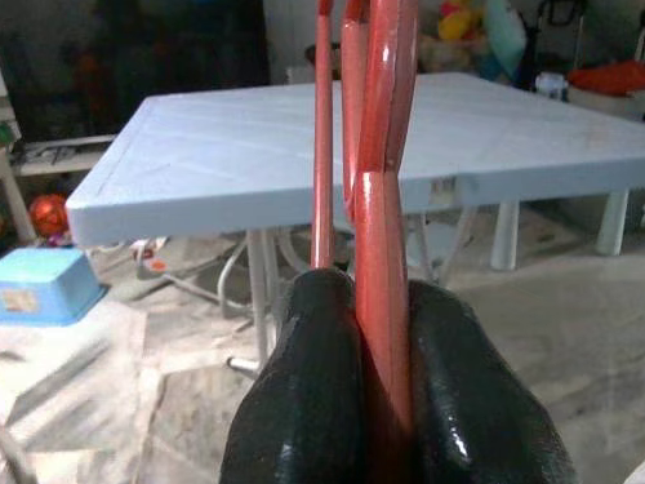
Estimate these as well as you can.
[INFO] the point at (x=134, y=355) depth (from camera): 1495 millimeters
[INFO] foreground pick, the point at (x=214, y=391) vs the point at (x=557, y=114): The point at (x=557, y=114)
[INFO] distance camera to the point at (x=102, y=475): 1115 millimeters
[INFO] the point at (x=386, y=70) depth (from camera): 88 millimeters
[INFO] the point at (x=512, y=164) camera distance: 578 millimeters
[INFO] lens-to-point at (x=363, y=182) distance: 89 millimeters
[INFO] est. distance the point at (x=512, y=164) to the point at (x=134, y=355): 1248 millimeters
[INFO] d(the point at (x=102, y=475), the point at (x=363, y=182)): 1241 millimeters
